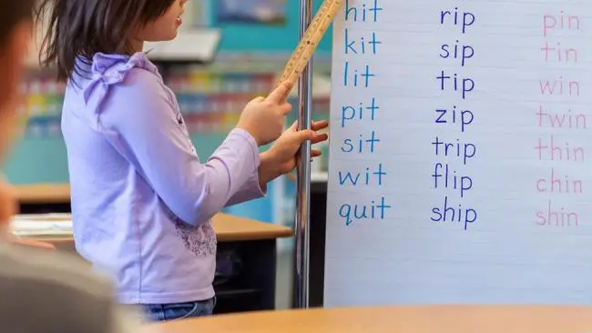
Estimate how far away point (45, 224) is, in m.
2.70
